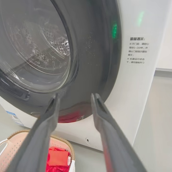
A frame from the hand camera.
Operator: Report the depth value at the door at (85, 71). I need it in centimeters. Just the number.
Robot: 19.9
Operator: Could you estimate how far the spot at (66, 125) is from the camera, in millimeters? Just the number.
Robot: 405
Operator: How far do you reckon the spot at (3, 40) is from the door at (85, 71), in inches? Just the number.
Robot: 10.9
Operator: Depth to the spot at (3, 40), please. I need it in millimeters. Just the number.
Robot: 303
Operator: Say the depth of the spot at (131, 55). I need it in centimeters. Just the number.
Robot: 19.6
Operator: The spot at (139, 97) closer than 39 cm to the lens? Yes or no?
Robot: Yes.
